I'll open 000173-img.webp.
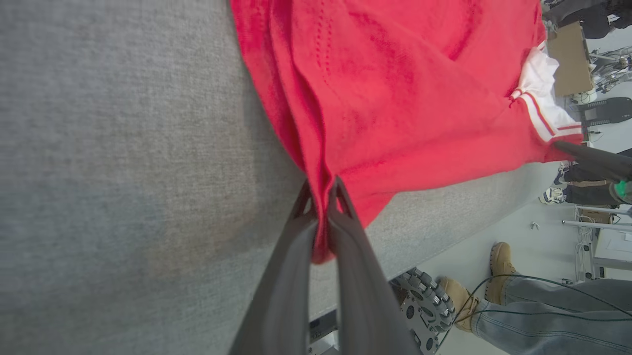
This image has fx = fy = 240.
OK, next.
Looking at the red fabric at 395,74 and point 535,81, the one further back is point 535,81.
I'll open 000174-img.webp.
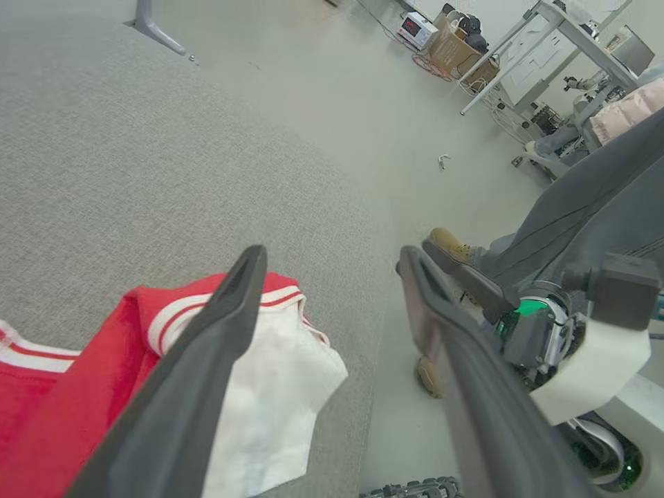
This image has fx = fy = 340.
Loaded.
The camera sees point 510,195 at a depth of one hundred ninety-four centimetres.
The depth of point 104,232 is twenty-three centimetres.
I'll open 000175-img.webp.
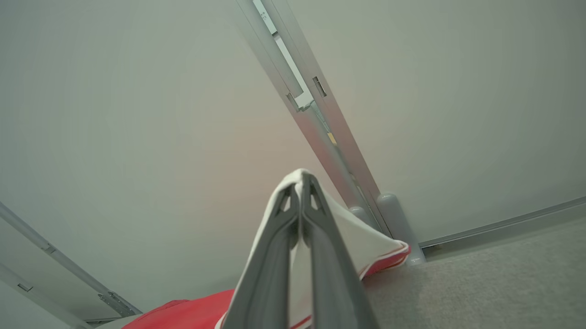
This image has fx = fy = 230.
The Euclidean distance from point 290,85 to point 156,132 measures twenty-nine centimetres.
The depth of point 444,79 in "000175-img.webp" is thirty-two centimetres.
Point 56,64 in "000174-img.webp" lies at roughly thirty centimetres from the camera.
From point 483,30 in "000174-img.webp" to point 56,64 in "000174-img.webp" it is three hundred fifty-three centimetres.
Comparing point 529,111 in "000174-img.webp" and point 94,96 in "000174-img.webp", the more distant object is point 529,111 in "000174-img.webp".
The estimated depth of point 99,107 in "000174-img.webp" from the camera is thirty centimetres.
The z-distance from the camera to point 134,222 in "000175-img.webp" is fifty-nine centimetres.
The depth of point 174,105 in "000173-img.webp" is nine centimetres.
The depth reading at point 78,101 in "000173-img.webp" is seven centimetres.
